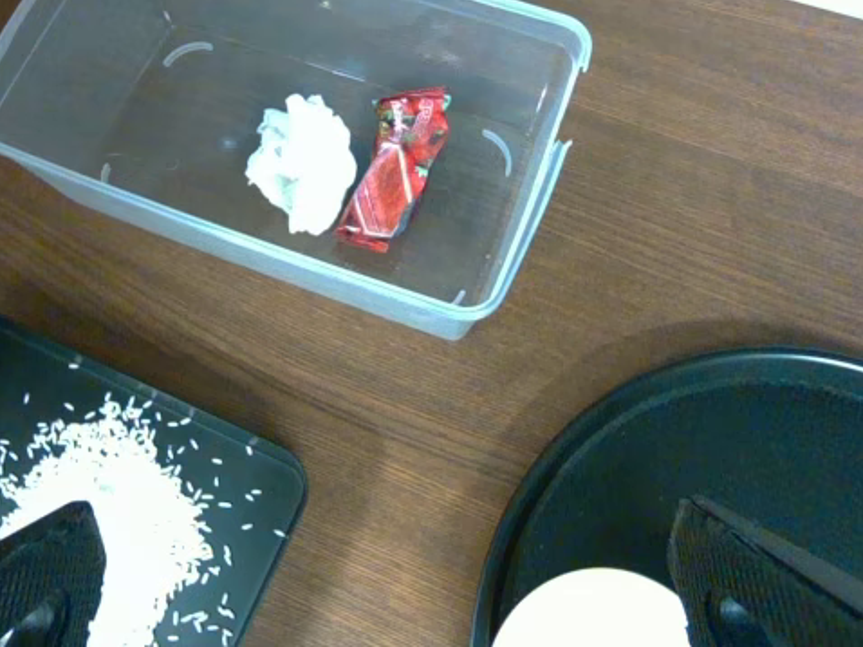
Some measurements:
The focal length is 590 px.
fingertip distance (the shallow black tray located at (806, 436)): 36.1 centimeters
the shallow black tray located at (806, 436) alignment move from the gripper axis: right: 25.1 centimeters and down: 14.4 centimeters
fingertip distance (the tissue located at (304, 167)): 31.2 centimeters
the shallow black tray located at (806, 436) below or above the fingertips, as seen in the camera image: above
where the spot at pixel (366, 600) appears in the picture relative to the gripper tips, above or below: below
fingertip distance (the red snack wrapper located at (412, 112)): 34.6 centimeters
